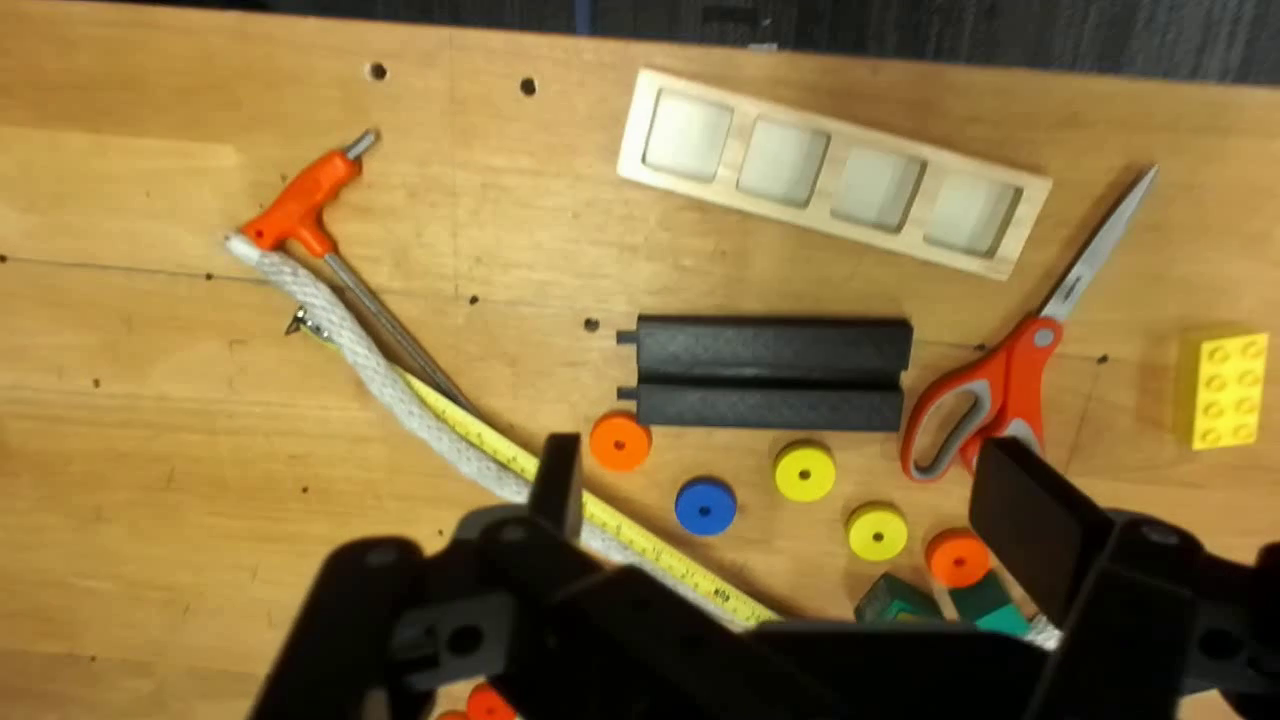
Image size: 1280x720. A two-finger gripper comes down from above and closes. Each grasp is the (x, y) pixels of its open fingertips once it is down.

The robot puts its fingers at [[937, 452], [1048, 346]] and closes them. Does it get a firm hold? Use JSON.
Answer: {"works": false, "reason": "too_narrow"}

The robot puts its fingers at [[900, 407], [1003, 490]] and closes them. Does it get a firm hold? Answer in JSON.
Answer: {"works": false, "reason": "off_balance"}

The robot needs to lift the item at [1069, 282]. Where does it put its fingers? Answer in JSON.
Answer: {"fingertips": [[966, 346], [1053, 429]]}

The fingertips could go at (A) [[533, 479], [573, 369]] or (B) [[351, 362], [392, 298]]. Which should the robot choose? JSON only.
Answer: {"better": "B", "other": "finger_hits_object"}

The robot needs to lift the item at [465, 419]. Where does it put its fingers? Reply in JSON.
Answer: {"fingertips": [[346, 377], [407, 294]]}

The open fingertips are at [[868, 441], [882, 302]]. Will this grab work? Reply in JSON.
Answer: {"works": false, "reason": "off_balance"}

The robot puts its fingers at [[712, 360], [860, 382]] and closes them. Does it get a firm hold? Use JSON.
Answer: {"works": false, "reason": "too_narrow"}

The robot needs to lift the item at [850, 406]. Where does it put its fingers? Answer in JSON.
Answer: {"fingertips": [[744, 436], [748, 299]]}

